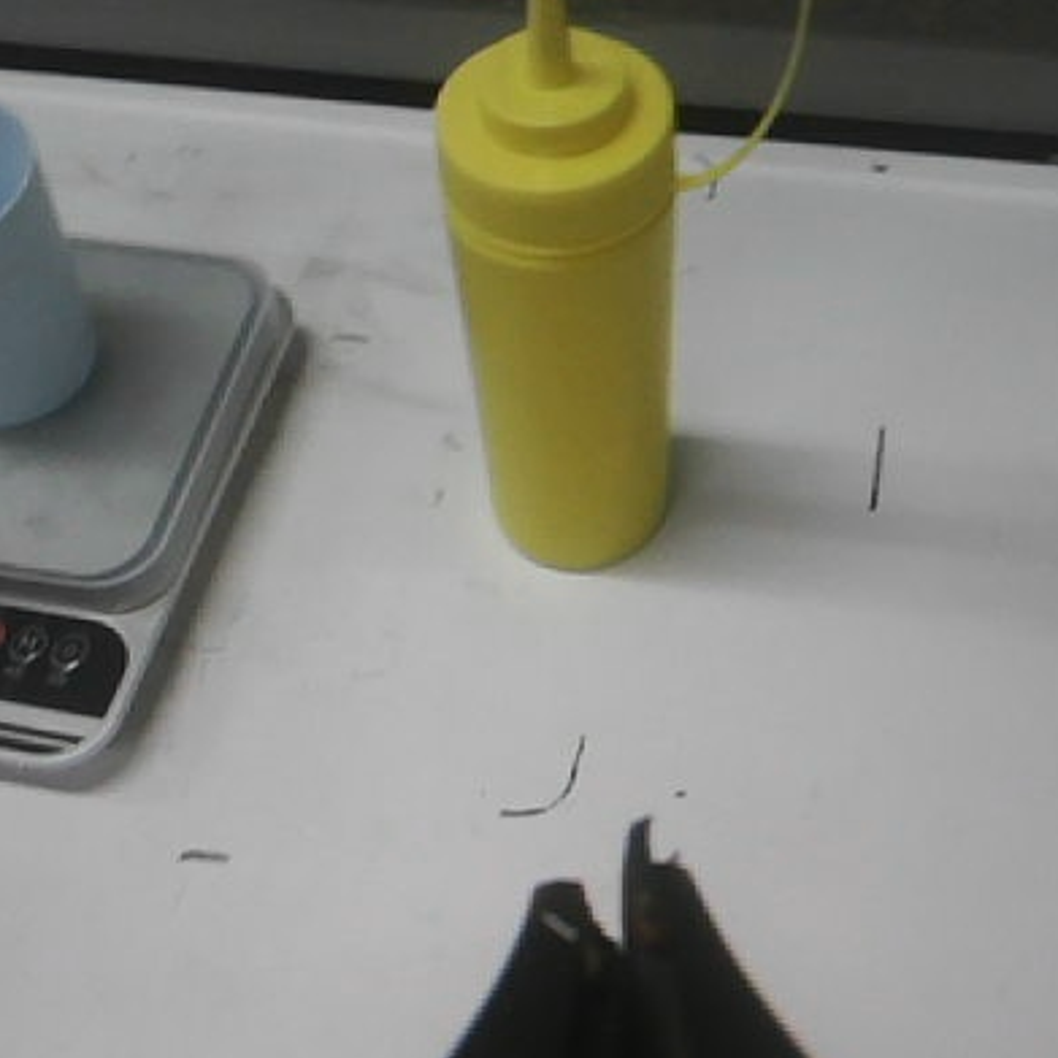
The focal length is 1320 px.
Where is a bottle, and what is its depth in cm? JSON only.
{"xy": [556, 117], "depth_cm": 31.0}
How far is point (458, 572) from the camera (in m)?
0.452
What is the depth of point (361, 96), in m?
0.588
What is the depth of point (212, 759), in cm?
41.7
